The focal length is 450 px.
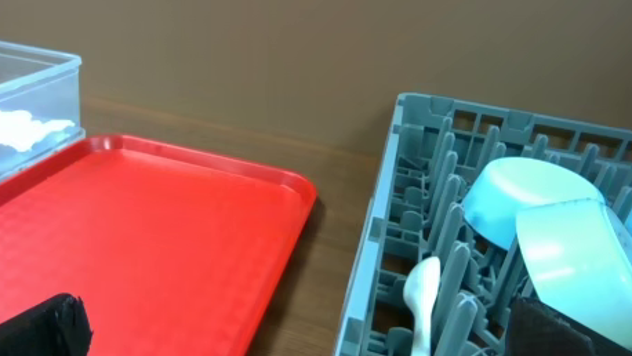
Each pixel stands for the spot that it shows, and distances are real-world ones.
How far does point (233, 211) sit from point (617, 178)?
42.4 cm

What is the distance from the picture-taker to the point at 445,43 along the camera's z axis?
21.72 inches

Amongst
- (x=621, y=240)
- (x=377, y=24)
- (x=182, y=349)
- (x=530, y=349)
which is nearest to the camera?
(x=530, y=349)

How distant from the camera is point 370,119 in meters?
0.617

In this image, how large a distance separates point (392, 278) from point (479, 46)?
0.323 m

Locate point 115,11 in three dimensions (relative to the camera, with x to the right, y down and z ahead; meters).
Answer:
(-0.296, -0.245, 0.632)

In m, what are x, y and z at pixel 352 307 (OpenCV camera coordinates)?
(0.018, 0.063, 0.225)

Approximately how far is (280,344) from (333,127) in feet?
1.203

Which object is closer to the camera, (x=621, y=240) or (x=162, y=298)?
(x=621, y=240)

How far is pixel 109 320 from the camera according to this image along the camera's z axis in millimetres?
321

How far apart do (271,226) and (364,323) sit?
0.770 ft

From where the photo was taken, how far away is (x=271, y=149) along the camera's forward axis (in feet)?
2.012

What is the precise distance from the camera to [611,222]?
284 mm

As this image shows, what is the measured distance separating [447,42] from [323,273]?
1.088 ft

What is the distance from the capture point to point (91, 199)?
451 mm

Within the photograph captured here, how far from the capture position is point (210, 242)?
0.415 m

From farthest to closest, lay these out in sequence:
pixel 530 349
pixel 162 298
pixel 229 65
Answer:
pixel 229 65 > pixel 162 298 > pixel 530 349

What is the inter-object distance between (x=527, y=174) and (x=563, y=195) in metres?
0.036

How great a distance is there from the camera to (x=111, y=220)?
0.425m

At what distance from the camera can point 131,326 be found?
0.320 metres

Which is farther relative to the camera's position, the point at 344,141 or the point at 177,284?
the point at 344,141

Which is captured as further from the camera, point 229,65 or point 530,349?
point 229,65

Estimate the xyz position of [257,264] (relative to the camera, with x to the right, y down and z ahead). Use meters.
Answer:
(-0.052, 0.075, 0.396)
